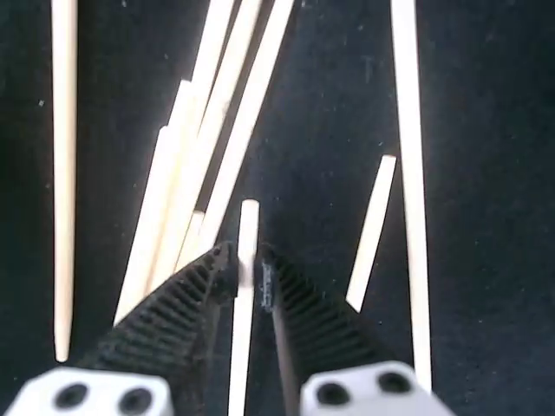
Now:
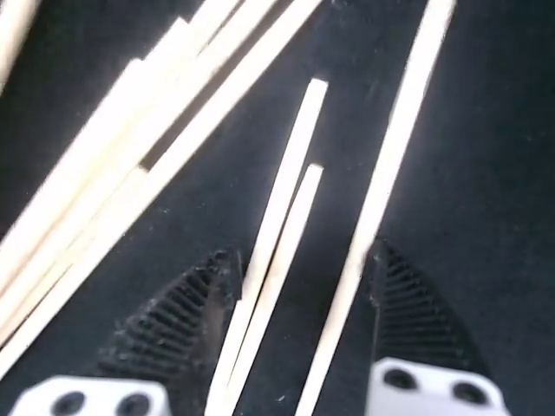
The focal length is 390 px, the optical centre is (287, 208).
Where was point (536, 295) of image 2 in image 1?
out of view
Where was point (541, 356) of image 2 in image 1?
out of view
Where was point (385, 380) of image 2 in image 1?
on the gripper
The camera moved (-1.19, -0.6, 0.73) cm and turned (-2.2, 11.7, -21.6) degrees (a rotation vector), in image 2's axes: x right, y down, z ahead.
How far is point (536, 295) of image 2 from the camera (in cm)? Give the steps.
Match in image 1: out of view, so can't triangulate
Estimated depth ~ 13.4 cm
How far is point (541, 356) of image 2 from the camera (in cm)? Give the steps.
Match in image 1: out of view, so can't triangulate
Estimated depth ~ 14.4 cm
